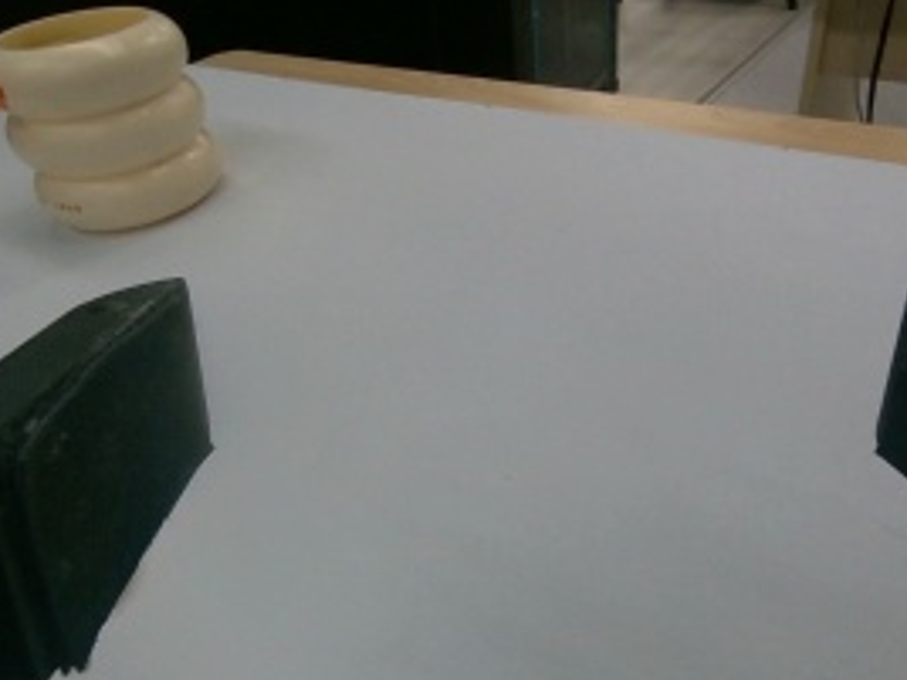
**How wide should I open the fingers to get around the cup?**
9.8 centimetres.

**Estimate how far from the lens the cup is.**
35.5 centimetres.

